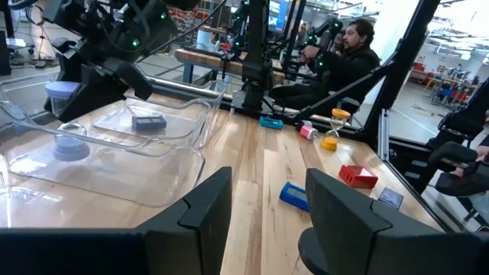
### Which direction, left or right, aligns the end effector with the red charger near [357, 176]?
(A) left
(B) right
B

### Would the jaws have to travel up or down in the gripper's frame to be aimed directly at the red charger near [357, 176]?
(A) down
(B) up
A

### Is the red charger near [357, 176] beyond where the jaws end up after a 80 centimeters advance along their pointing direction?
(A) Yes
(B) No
B

